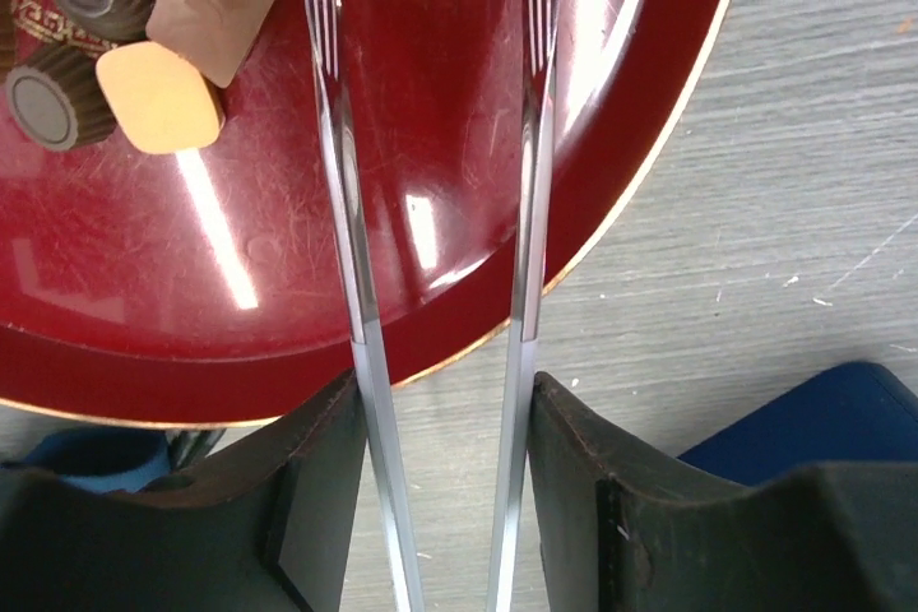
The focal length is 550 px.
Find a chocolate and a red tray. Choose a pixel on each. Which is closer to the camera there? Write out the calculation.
Chocolate: at (61, 114), depth ≈ 13.7 cm
Red tray: at (133, 302), depth ≈ 19.0 cm
Depths: 13.7 < 19.0
Closer: chocolate
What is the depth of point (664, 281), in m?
0.196
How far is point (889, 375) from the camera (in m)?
0.216
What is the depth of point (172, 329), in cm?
19.7
